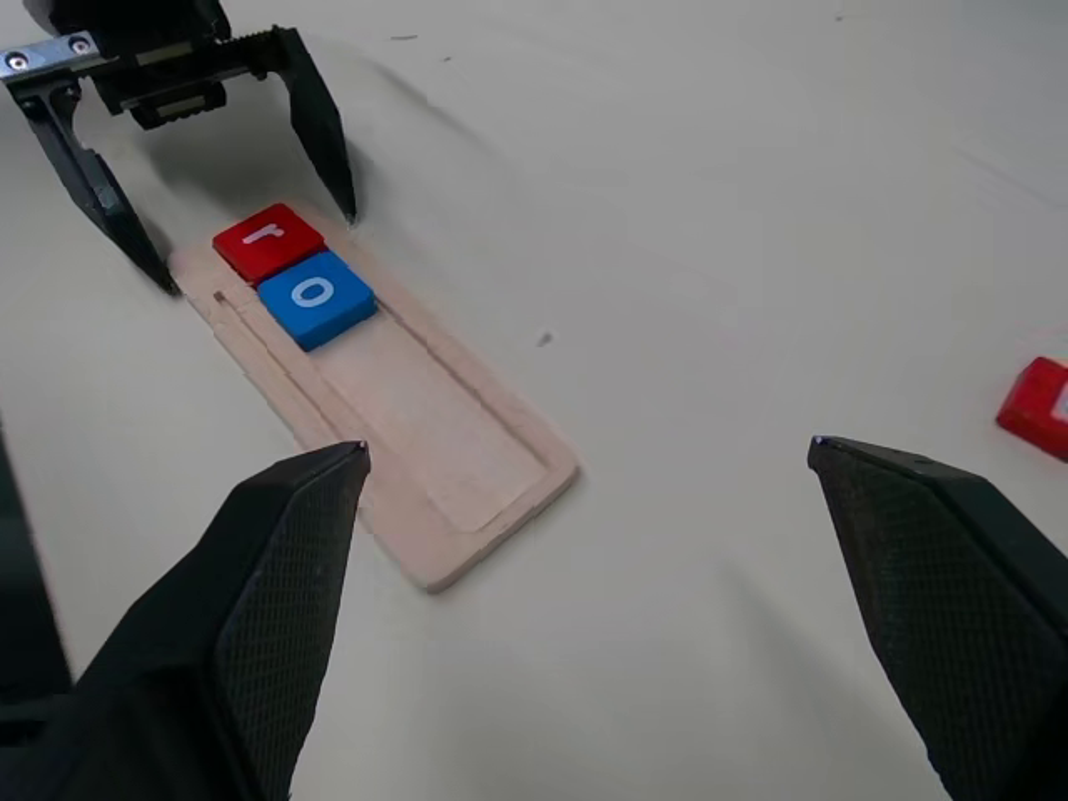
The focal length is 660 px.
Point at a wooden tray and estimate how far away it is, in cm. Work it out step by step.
Location: (469, 463)
Endpoints: (296, 434), (433, 320)
Apparent size = sqrt((433 - 296)**2 + (434 - 320)**2) = 178 px
Actual size ~ 5.9 cm
Depth = focal length * actual size / apparent size = 660 * 5.9 / 178 = 21.9 cm
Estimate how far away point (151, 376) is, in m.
0.22
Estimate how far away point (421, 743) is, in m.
0.15
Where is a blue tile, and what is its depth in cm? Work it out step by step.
Location: (317, 299)
Endpoints: (279, 322), (355, 275)
Apparent size = sqrt((355 - 279)**2 + (322 - 275)**2) = 89 px
Actual size ~ 3.1 cm
Depth = focal length * actual size / apparent size = 660 * 3.1 / 89 = 23.0 cm
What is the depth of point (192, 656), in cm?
5.5
